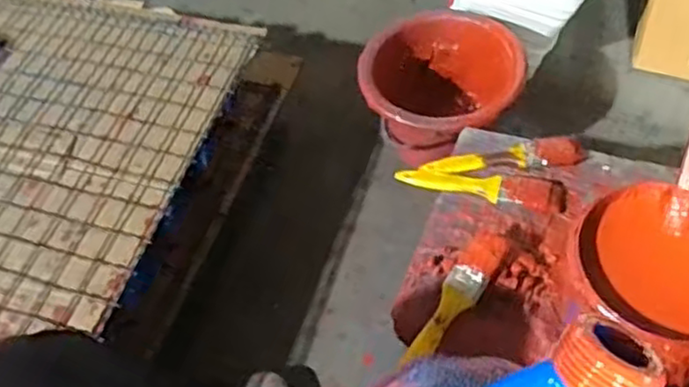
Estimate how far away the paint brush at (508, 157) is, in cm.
76.4
